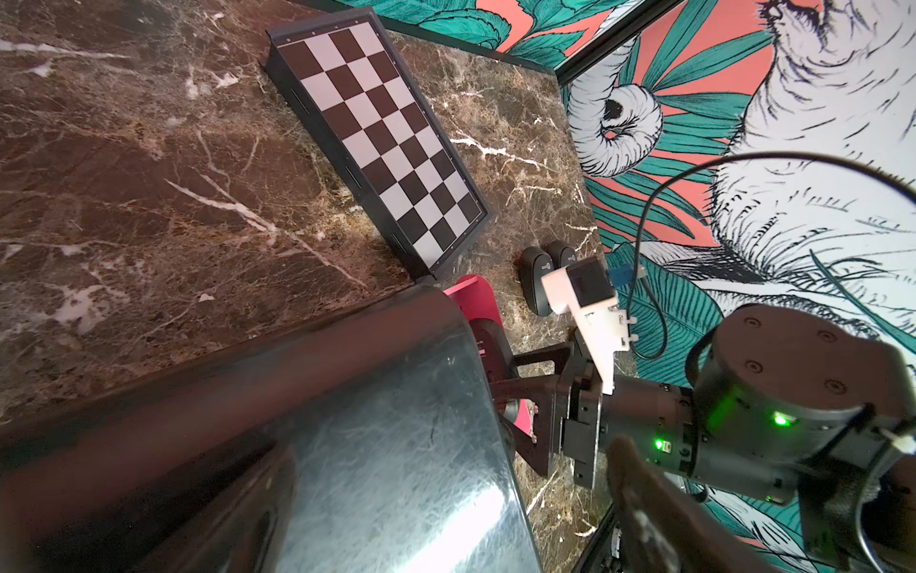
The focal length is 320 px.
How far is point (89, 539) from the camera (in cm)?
7.7
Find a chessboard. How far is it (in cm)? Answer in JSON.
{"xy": [373, 126], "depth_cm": 31.4}
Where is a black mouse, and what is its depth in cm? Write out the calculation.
Pixel: (532, 267)
Edge pixels: (533, 312), (538, 247)
Size in the image = √((538 − 533)² + (312 − 247)²) = 65 px
Real size ≈ 8.8 cm
Distance = focal length × real size ÷ size in the image = 320 × 8.8 ÷ 65 = 43.3 cm
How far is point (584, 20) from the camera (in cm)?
56.6
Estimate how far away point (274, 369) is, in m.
0.111
